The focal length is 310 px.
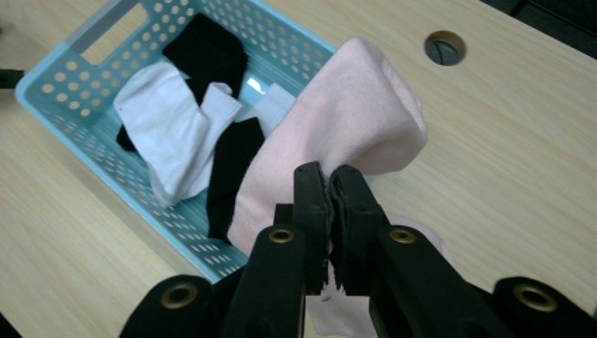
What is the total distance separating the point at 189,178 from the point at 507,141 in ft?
1.095

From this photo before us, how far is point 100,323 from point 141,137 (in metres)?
0.185

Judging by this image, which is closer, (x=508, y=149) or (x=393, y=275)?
(x=393, y=275)

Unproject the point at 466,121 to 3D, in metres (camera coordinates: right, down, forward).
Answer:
(0.184, -0.051, 0.332)

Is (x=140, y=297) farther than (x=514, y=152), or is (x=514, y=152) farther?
(x=514, y=152)

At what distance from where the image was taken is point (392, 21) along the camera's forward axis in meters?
0.369

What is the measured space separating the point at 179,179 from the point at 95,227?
116 millimetres

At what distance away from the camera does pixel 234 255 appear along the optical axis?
0.961 feet

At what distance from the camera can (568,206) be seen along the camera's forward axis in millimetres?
305

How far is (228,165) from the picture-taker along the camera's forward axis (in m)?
0.295

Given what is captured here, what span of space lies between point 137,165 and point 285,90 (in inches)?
7.07

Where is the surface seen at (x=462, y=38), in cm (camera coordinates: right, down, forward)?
(19.5, -15.4, 36.0)

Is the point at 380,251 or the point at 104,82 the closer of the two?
the point at 380,251

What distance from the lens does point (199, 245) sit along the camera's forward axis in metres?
0.251

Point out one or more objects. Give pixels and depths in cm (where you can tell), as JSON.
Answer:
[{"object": "pink sock", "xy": [359, 111]}, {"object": "white sock", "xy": [172, 133], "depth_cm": 30.7}]

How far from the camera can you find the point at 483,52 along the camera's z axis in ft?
1.161

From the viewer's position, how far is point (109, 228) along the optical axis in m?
0.315

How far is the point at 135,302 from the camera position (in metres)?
0.295
